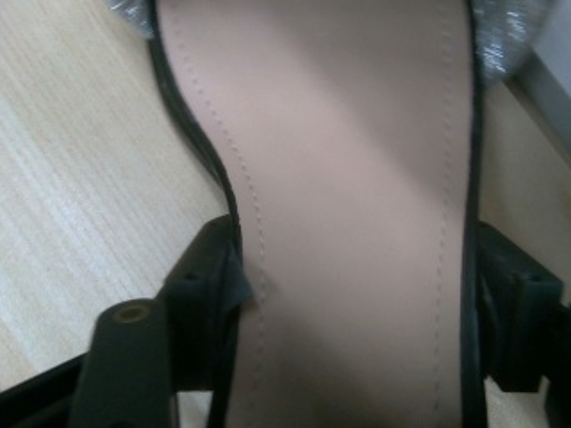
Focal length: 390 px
Prompt: Locate the beige insole and estimate the distance from the camera (meters).
Response: column 348, row 161, 0.082 m

Prompt: Point to the sole, then give the depth in meters.
Response: column 357, row 286, 0.079 m

